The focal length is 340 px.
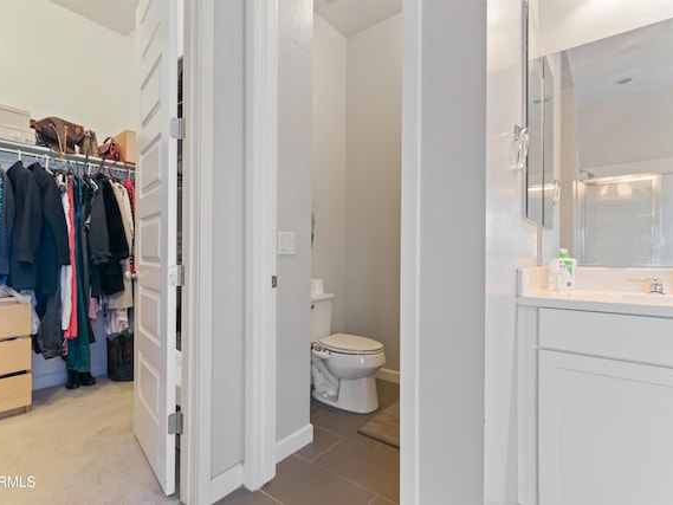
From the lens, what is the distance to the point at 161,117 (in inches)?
55.3

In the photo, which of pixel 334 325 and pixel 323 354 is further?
pixel 334 325

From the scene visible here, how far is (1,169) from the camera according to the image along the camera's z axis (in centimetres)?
211

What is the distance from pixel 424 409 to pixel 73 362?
2.62 m

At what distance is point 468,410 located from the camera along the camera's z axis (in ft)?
2.61

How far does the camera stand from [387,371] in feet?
9.01

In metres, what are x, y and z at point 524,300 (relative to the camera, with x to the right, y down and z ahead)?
(0.68, 0.18, 1.24)

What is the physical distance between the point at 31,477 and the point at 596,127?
3100 millimetres

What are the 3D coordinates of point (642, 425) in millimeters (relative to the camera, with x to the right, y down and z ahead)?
(935, 528, 1058)

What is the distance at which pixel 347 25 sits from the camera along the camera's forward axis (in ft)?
9.62

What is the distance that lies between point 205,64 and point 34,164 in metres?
1.77

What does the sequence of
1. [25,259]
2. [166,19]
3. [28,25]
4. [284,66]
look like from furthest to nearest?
[28,25]
[25,259]
[284,66]
[166,19]

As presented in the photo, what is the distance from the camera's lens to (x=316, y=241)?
2.76 meters

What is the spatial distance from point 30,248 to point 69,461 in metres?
1.29

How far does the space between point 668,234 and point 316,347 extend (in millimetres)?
1909

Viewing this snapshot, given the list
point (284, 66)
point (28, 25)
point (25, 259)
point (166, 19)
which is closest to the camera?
point (166, 19)

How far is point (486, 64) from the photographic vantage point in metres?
0.80

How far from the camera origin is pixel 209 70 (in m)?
1.34

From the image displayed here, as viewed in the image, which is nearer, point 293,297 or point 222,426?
point 222,426

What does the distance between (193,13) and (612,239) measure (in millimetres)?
2067

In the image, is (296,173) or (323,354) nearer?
(296,173)

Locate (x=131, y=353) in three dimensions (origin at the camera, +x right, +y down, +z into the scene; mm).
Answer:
(-1657, 813, 2700)

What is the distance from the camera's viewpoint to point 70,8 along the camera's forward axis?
2705mm
